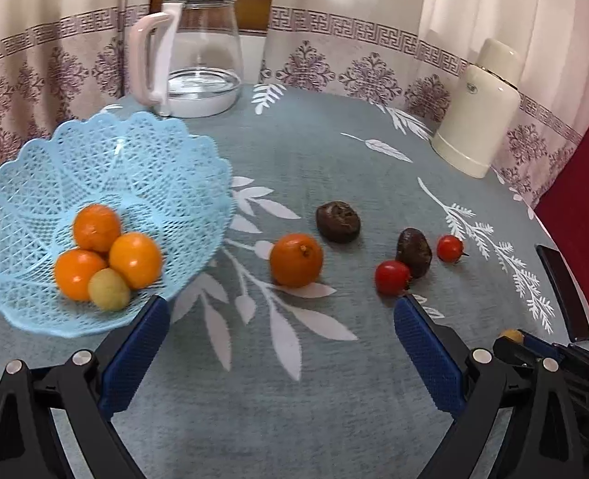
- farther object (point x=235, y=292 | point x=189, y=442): point x=235, y=292
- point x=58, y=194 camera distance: 0.190 metres
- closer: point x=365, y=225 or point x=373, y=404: point x=373, y=404
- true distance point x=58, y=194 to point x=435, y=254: 0.377 metres
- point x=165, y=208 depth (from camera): 0.227 metres
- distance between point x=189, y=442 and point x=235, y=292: 0.109 metres
